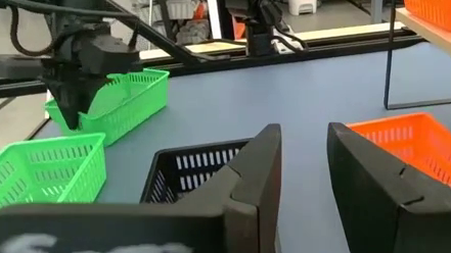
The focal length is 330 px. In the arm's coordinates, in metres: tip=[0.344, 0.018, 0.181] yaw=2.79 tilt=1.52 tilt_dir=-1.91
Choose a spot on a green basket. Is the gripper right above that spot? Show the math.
Green basket: at (50, 169)
Going straight down, the gripper lands: below the picture
Gap right in the picture ≈ -0.271 m
Gap up in the picture ≈ 0.197 m
Picture right, in the arm's axes = (cos(yaw), sin(yaw)) = (cos(2.79), sin(2.79)) = (-0.939, 0.344)
Picture up, in the arm's axes = (-sin(yaw), cos(yaw)) = (-0.344, -0.939)
Move = gap right · picture right + gap up · picture up = -0.271 · (-0.939, 0.344) + 0.197 · (-0.344, -0.939) = (0.187, -0.278) m
New position = tip + move = (0.344, 0.018) + (0.187, -0.278) = (0.531, -0.260) m
Distance to move = √(0.187² + (-0.278)²) = 0.335 m
Lined up (within 0.02 m)? 0.335 ≥ 0.02, so no
